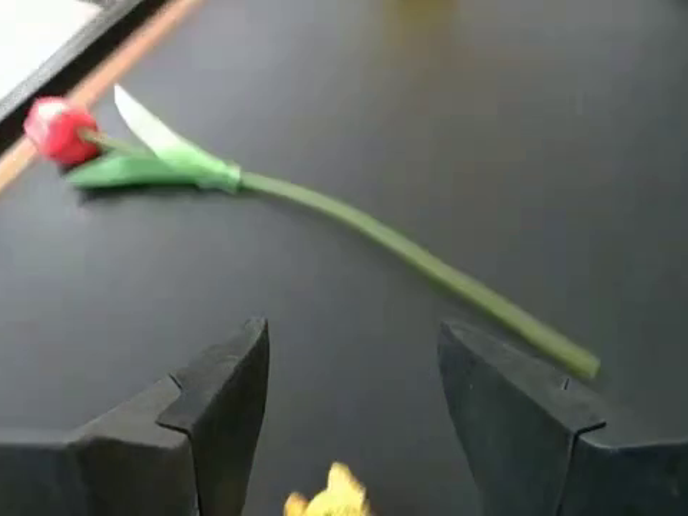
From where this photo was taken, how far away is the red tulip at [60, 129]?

Maybe 25.0 cm.

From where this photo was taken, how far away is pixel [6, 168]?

Maybe 27.7 cm.

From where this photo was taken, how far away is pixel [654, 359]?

Maybe 18.2 cm.

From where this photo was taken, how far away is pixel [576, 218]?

Maybe 21.6 cm.

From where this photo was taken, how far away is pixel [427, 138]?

Maybe 25.0 cm.

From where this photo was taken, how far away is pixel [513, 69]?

Maybe 26.8 cm.

